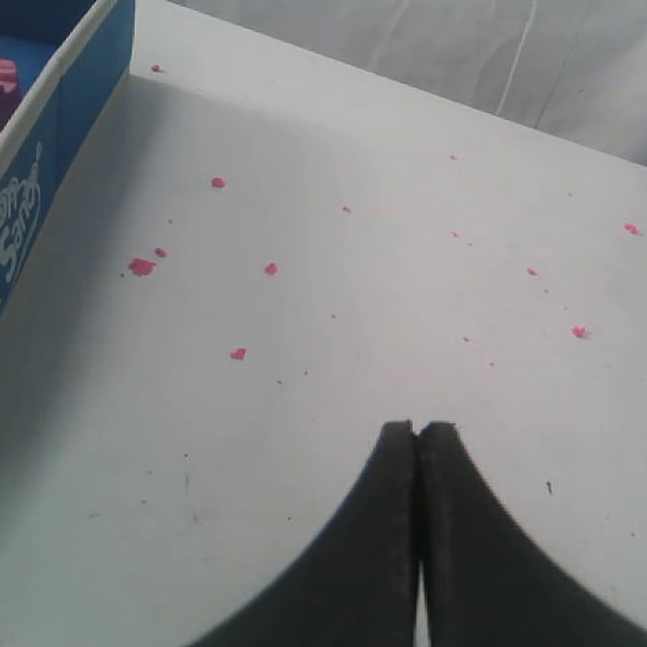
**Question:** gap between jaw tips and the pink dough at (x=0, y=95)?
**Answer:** around 39.0 centimeters

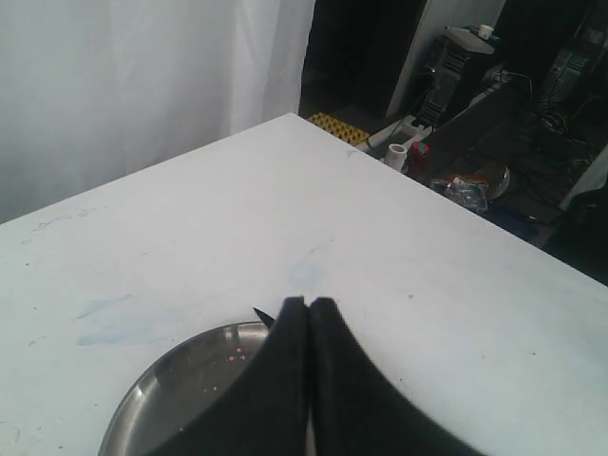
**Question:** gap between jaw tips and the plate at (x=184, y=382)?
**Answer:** around 33.9 centimeters

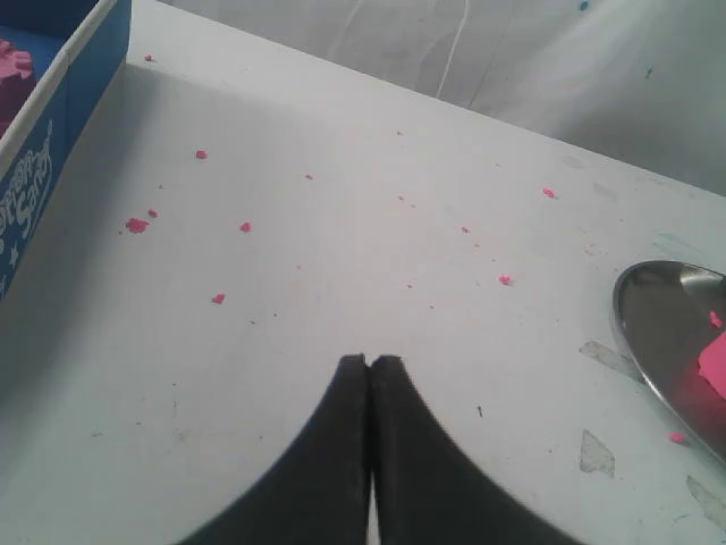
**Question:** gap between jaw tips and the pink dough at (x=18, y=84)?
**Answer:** around 38.9 centimeters

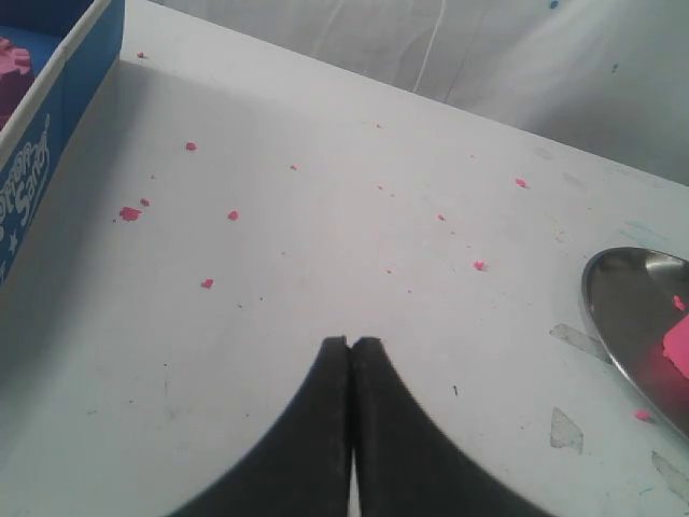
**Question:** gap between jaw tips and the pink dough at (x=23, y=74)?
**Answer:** around 39.1 centimeters

